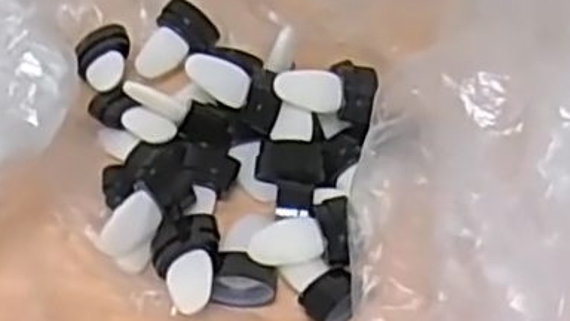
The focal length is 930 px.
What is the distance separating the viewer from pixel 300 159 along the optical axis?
0.456m

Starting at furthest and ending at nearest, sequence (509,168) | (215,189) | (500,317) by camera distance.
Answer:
(215,189) → (509,168) → (500,317)

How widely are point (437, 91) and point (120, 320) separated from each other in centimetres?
17.2

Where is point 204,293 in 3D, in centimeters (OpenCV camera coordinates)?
(-3.5, 5.7, 39.9)

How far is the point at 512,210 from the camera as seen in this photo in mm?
391

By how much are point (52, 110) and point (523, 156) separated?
20.3 cm

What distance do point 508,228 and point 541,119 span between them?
0.053 m

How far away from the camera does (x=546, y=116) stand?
406 millimetres

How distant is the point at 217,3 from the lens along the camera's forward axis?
0.549 m

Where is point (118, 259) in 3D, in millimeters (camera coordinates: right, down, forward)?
(-75, 45, 418)

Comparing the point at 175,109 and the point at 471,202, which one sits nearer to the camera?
the point at 471,202

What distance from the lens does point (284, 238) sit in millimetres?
421

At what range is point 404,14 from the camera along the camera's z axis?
1.480 ft

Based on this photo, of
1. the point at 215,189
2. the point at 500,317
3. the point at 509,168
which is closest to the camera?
the point at 500,317

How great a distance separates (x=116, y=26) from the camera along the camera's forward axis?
1.699 ft

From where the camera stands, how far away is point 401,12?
0.451m

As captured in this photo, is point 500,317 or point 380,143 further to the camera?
point 380,143

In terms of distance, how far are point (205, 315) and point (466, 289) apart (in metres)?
0.118

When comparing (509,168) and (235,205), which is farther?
(235,205)

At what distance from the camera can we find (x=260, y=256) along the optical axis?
16.42 inches

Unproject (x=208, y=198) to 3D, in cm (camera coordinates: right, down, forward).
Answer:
(-3.7, 1.8, 44.4)

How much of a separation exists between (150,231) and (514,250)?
16.3 cm

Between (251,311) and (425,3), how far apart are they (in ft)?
0.552
